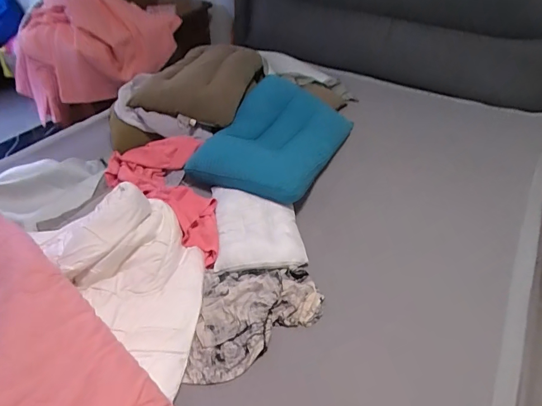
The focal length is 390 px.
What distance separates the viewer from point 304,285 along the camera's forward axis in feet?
3.458

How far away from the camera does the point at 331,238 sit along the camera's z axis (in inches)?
46.22

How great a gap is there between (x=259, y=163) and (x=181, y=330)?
1.913 ft

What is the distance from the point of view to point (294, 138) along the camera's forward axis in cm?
143.1

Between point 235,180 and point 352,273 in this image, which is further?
point 235,180

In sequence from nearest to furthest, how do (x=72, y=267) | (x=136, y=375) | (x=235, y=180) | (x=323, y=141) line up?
(x=136, y=375)
(x=72, y=267)
(x=235, y=180)
(x=323, y=141)

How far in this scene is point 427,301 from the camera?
104.5 centimetres

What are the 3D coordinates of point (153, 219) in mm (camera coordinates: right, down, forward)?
(-326, 46, 1093)

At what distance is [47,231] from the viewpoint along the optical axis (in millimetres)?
1131

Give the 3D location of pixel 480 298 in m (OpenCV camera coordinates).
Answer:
(0.560, 0.255, 1.055)

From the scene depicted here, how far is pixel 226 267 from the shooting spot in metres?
1.103

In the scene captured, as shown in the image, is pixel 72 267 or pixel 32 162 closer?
pixel 72 267

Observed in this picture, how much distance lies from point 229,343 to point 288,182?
57.5cm

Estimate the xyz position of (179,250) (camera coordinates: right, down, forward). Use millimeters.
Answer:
(-254, 131, 1096)

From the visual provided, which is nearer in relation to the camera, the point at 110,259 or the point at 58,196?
the point at 110,259

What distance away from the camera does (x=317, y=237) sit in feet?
3.881

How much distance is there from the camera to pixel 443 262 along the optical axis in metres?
1.152

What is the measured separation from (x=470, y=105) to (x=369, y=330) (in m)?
1.128

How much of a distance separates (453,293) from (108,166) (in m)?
1.155

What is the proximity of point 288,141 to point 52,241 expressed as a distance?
2.652ft

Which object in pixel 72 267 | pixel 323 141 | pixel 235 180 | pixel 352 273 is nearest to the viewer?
pixel 72 267

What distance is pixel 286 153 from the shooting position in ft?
4.476

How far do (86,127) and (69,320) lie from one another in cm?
107.7
